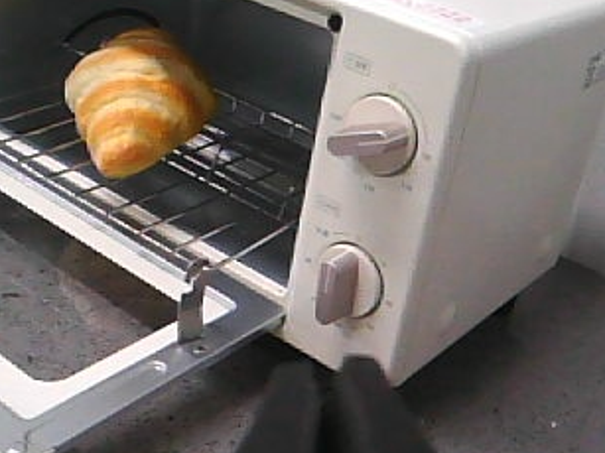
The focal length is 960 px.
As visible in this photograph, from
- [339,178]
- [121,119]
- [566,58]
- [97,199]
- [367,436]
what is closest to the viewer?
[367,436]

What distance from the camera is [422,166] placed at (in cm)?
41.8

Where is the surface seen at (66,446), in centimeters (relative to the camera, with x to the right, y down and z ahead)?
(-9.4, 8.8, 39.7)

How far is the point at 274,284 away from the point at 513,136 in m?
0.148

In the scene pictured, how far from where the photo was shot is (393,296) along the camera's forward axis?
44.8 centimetres

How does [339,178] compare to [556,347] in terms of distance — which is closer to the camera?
[339,178]

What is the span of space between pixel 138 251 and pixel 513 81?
0.224 m

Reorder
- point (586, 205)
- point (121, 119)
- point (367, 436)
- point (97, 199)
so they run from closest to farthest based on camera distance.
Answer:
point (367, 436) → point (121, 119) → point (97, 199) → point (586, 205)

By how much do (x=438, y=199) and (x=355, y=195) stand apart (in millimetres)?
41

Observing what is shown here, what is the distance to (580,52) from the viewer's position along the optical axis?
491 mm

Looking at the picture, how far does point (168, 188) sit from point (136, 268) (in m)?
0.109

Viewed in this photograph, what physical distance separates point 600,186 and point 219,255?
291 mm

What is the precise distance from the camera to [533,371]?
1.854 ft

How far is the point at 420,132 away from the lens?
412mm

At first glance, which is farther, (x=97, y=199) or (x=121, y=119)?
(x=97, y=199)

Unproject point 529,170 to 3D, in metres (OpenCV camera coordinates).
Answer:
(0.119, -0.029, 0.501)

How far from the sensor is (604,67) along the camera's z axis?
52.9cm

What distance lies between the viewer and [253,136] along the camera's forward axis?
700mm

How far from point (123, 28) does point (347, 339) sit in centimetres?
33.7

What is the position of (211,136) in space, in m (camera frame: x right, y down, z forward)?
(-0.066, -0.065, 0.701)

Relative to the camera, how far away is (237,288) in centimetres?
50.9

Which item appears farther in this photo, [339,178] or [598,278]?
[598,278]

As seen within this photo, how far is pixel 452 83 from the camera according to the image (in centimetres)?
39.9
